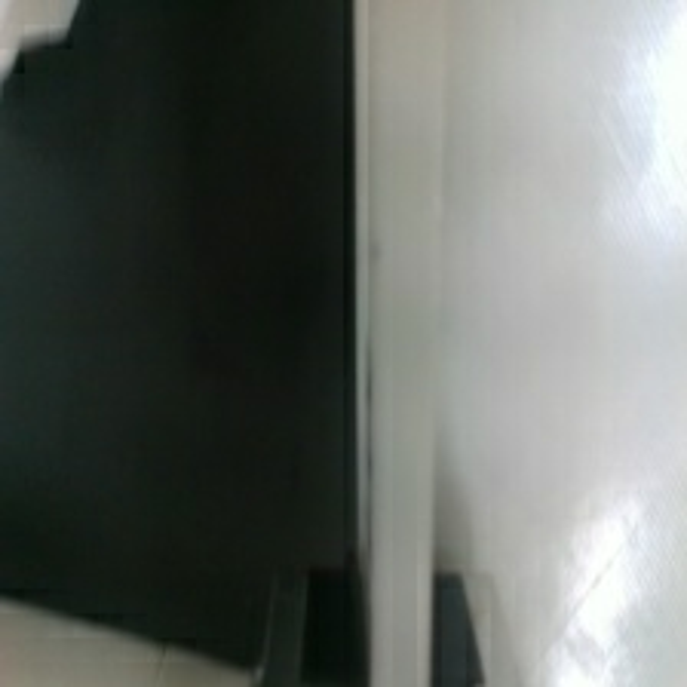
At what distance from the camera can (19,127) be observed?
0.130 meters

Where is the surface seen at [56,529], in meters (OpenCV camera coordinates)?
(-0.093, 0.034, 0.155)

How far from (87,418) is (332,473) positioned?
75 mm

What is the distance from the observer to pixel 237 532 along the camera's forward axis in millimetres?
157

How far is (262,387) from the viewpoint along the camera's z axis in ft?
0.483

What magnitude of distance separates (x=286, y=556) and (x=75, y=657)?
0.070 meters

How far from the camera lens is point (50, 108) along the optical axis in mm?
129

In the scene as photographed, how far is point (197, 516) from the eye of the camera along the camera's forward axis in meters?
0.156

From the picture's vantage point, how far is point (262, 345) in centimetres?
14.4

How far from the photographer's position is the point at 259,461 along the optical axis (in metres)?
0.152

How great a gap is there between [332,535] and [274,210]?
0.194ft

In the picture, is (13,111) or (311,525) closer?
(13,111)

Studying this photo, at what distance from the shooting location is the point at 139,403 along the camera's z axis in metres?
0.147

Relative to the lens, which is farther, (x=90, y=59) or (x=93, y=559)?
(x=93, y=559)

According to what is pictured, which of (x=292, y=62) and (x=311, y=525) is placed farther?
(x=311, y=525)

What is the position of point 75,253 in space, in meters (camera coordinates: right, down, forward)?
(-0.077, -0.013, 0.137)

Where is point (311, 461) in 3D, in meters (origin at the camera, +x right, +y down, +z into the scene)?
(-0.012, 0.022, 0.152)

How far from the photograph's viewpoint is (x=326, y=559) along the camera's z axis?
15.4 centimetres

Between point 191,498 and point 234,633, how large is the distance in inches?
1.26

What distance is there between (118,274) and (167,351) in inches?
0.71

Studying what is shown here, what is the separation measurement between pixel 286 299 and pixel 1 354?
3.33 inches
